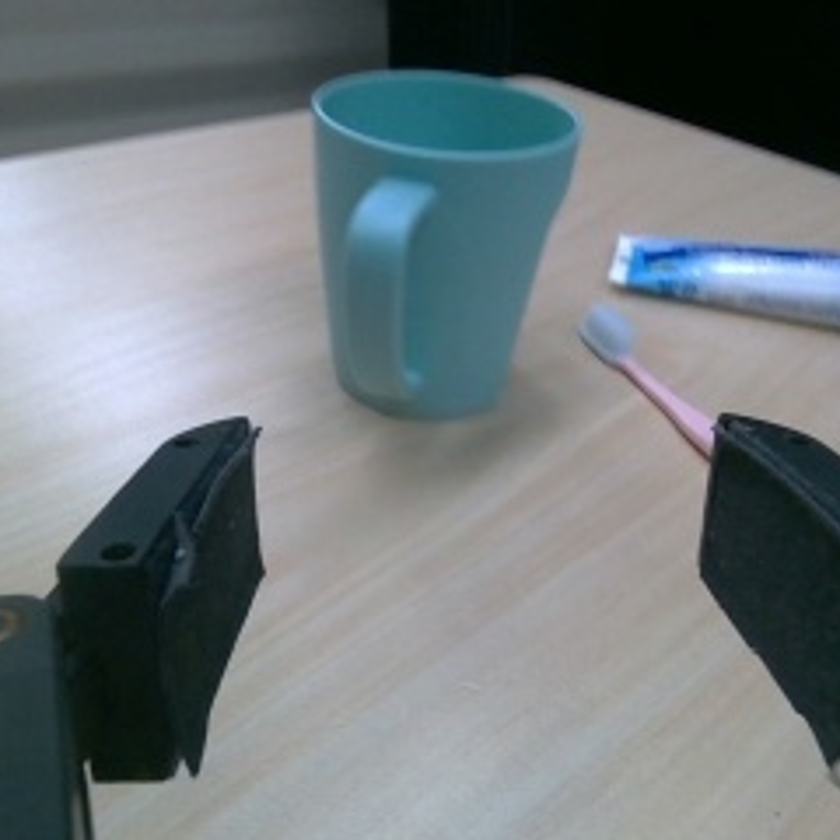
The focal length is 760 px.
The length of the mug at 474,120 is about 12.5 centimetres.
